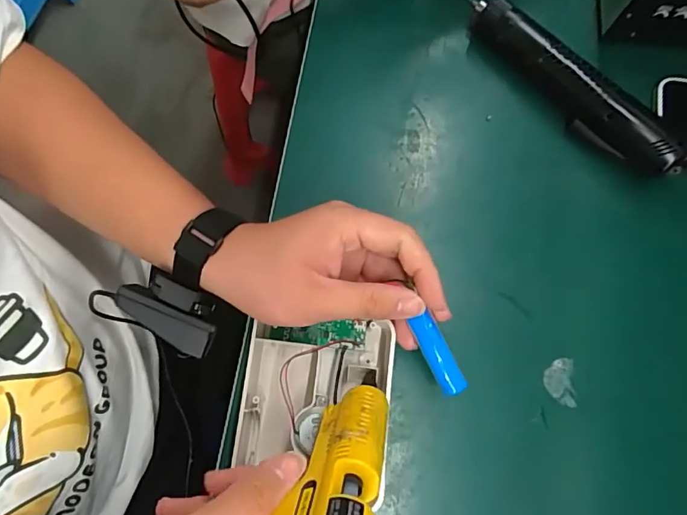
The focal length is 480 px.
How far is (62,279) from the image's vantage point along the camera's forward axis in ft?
1.21

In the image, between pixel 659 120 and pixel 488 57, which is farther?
pixel 488 57

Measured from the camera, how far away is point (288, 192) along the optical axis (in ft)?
1.32

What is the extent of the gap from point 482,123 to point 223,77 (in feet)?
2.44

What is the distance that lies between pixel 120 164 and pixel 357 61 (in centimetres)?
23.1

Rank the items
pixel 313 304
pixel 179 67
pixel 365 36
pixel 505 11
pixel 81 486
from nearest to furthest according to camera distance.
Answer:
1. pixel 313 304
2. pixel 81 486
3. pixel 505 11
4. pixel 365 36
5. pixel 179 67

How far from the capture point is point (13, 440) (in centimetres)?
29.4

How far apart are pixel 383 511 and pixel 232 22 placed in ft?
1.84

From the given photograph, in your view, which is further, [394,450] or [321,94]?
[321,94]

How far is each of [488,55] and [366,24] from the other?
0.383 ft

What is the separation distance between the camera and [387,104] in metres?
0.41

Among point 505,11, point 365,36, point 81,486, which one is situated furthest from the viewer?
point 365,36

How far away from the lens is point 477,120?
409 mm

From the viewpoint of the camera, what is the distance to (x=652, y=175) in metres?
0.39

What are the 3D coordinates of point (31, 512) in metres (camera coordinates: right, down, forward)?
(-0.206, 0.168, 0.311)

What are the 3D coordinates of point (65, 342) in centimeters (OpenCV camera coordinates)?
(-18.8, 5.7, 31.6)

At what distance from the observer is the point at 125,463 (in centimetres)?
40.8

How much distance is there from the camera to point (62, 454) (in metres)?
0.32

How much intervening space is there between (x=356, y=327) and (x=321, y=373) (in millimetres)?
46

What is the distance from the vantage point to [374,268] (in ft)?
1.11

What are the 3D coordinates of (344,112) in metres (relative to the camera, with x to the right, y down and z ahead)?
(0.001, -0.128, 0.419)

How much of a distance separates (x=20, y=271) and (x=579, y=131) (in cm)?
42.3

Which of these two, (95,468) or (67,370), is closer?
(67,370)
